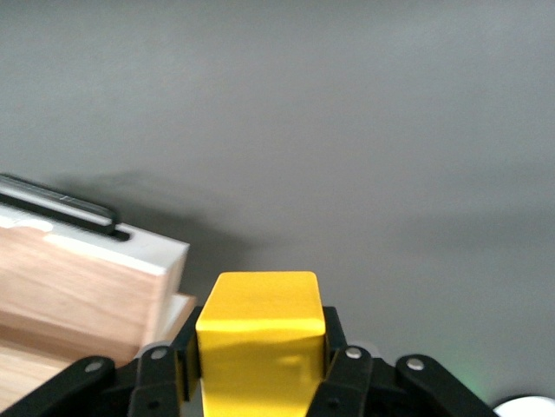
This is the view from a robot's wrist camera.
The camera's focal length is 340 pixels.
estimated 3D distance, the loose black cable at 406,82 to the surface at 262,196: not in view
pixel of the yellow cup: not in view
measured distance the block at 260,334 to the surface at 153,399: 4.5 centimeters
